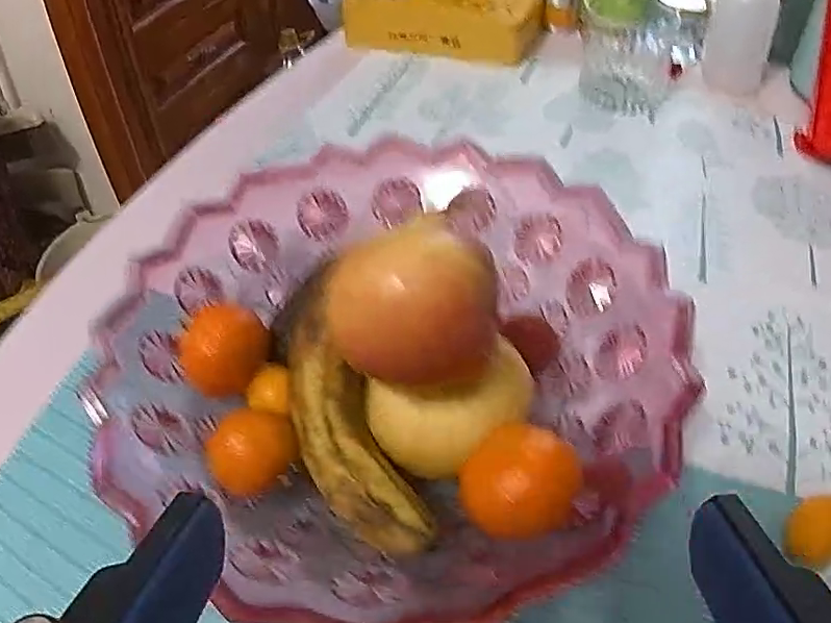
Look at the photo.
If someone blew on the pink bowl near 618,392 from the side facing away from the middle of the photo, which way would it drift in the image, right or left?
Left

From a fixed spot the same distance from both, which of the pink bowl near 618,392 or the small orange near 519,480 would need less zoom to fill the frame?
The pink bowl

